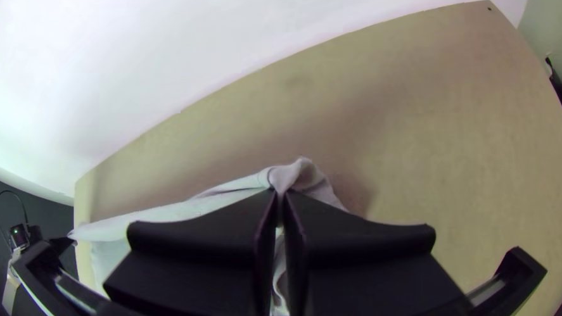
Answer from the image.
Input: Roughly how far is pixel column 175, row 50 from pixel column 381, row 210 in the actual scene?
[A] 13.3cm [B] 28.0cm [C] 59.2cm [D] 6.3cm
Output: B
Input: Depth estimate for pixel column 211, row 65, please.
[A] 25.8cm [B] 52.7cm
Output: A
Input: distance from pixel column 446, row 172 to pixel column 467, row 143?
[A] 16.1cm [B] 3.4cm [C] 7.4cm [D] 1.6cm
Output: B
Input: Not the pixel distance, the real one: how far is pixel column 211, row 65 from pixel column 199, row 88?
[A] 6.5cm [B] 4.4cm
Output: B
